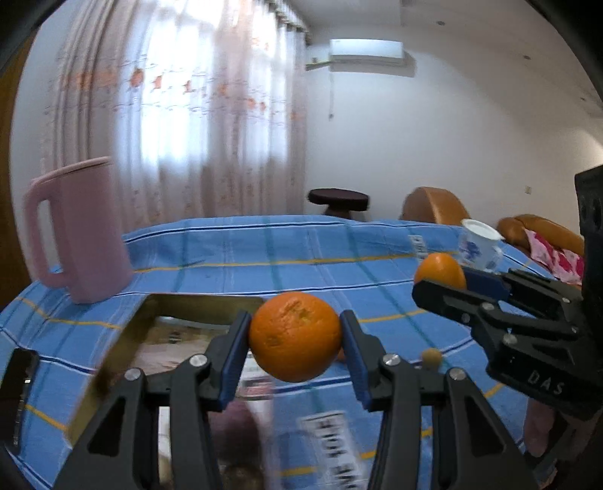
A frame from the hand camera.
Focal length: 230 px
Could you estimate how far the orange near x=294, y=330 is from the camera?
About 3.8 inches
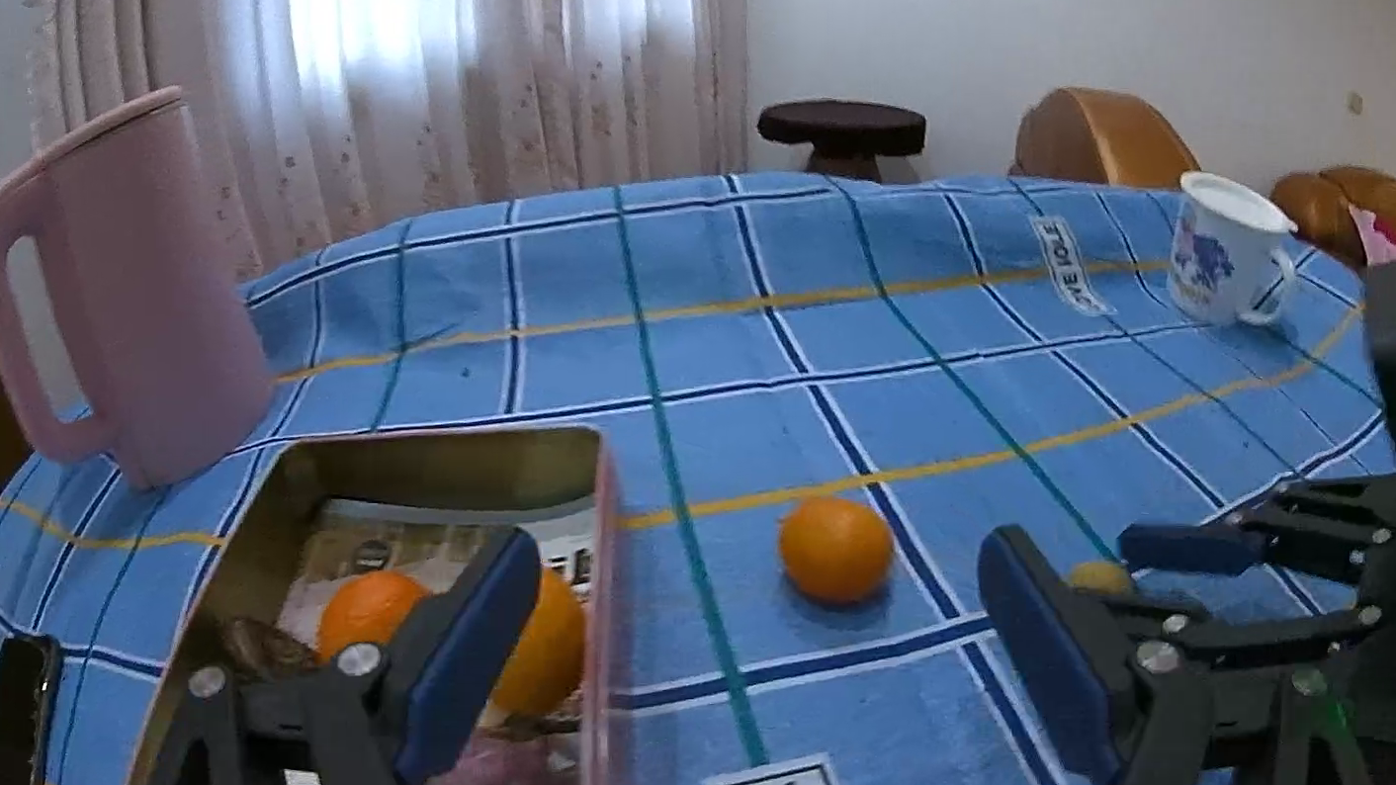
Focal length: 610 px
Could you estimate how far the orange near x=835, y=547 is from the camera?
About 7.5 inches
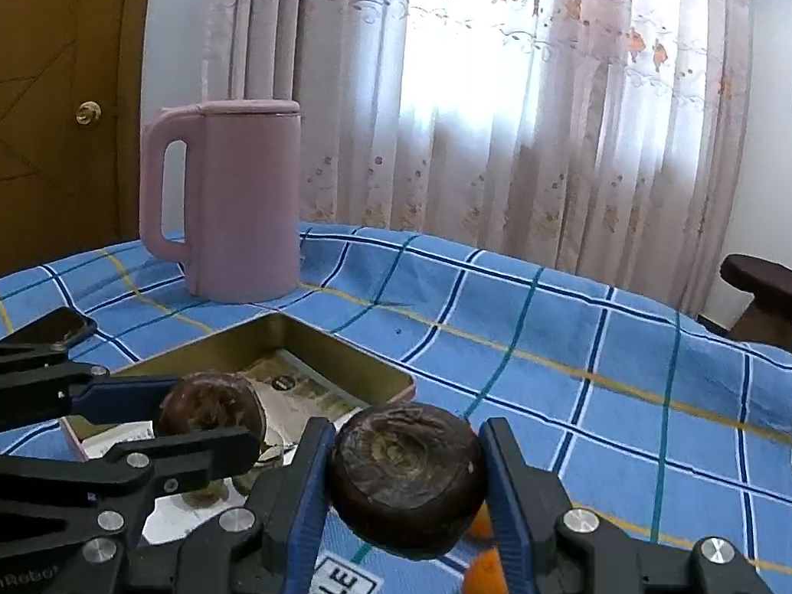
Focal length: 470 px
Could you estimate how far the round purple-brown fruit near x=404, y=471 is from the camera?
About 4.1 inches
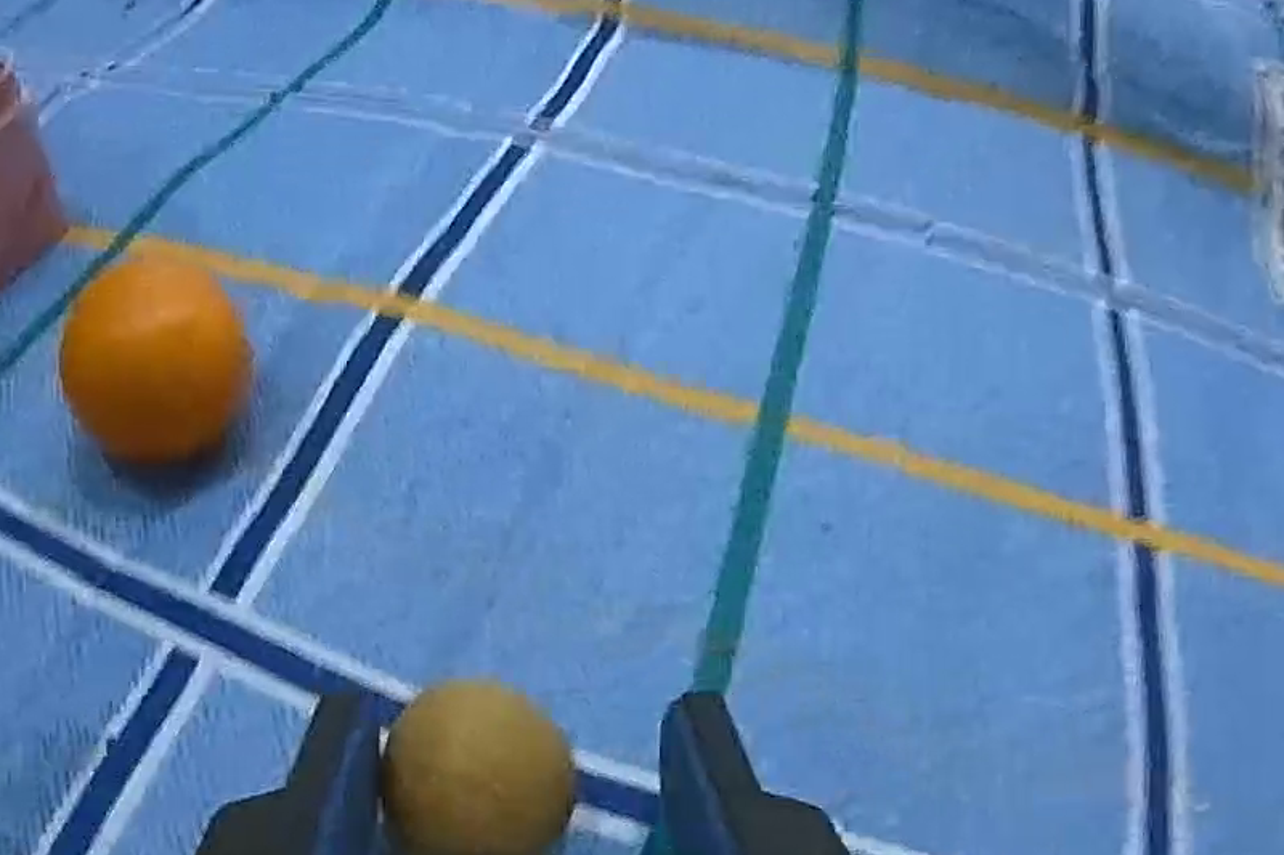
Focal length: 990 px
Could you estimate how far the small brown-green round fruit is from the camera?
About 4.4 inches
